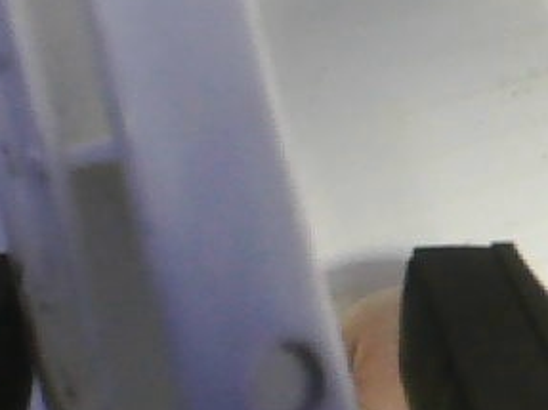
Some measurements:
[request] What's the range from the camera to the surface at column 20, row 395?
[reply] 11.1 cm.
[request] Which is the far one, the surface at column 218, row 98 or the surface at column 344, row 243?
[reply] The surface at column 344, row 243.
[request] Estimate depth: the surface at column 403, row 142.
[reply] 35.9 cm.
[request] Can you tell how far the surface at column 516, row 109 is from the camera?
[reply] 37.8 cm.
